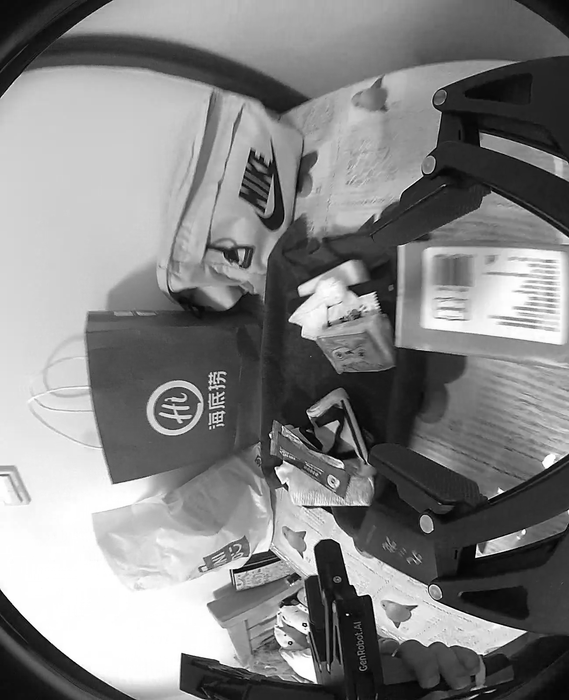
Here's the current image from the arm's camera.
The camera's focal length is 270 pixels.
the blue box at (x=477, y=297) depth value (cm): 15.8
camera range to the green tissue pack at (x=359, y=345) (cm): 25.8
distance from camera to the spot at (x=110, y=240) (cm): 32.9
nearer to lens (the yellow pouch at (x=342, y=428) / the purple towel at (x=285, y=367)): yellow pouch
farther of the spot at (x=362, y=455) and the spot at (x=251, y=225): spot at (x=251, y=225)
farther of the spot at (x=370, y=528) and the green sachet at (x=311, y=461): green sachet at (x=311, y=461)
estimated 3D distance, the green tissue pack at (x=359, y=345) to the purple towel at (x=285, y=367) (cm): 15.6
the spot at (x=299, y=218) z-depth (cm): 34.7
